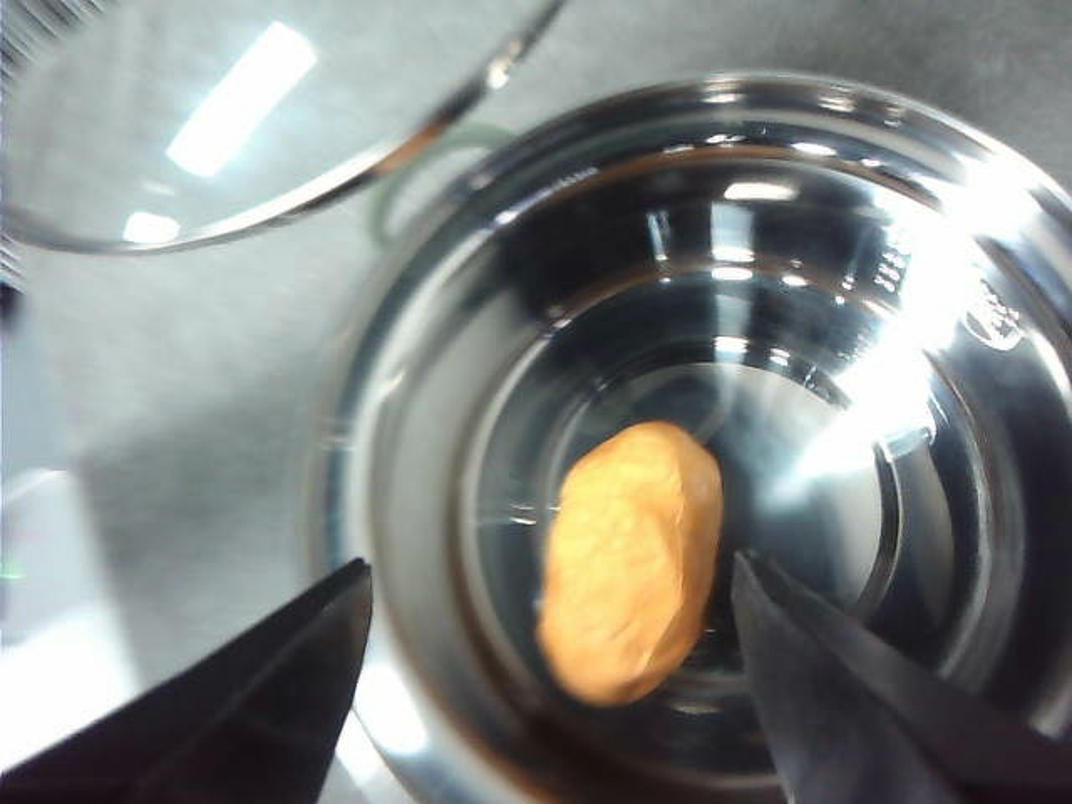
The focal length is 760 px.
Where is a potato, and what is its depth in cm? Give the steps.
Position in the image: (633, 531)
Edge pixels: (610, 703), (650, 423)
Span in pixels = sqrt((650 - 610)^2 + (703 - 423)^2) = 283 px
Real span ≈ 8.9 cm
Depth = focal length * real span / span in pixels = 760 * 8.9 / 283 = 23.9 cm
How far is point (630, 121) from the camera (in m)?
0.251
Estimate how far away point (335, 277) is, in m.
0.418
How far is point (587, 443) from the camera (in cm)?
32.0
